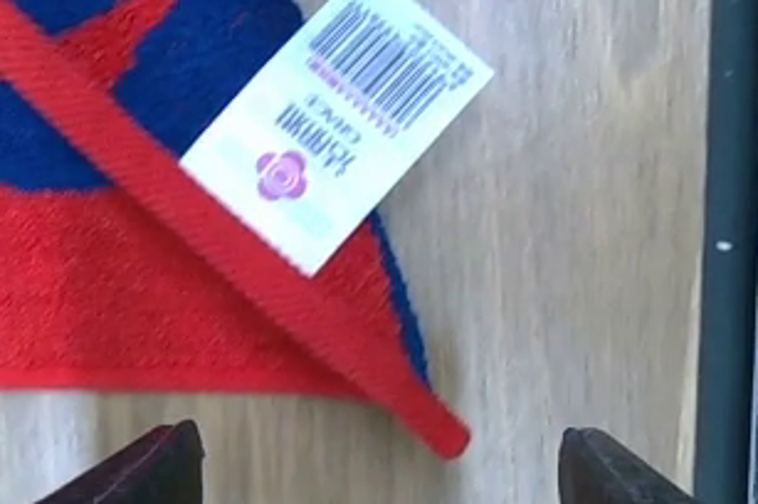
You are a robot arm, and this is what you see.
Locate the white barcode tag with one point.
[337, 117]

